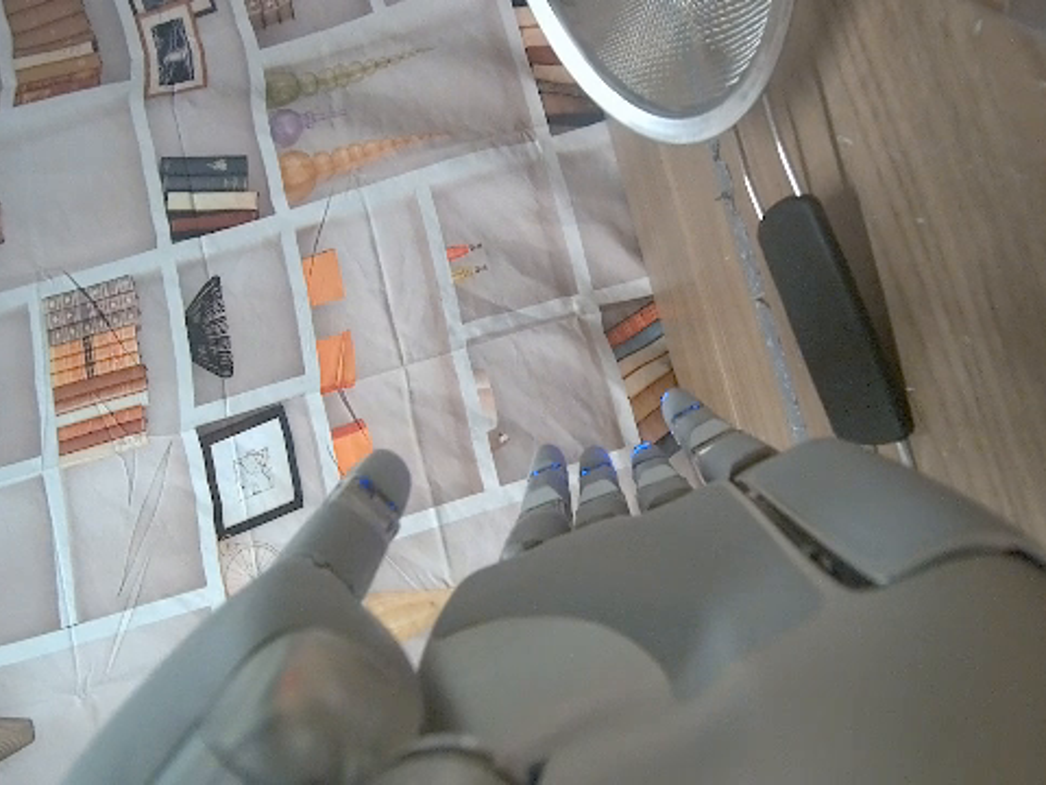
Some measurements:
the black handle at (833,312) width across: 26mm.
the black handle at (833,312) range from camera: 172mm.
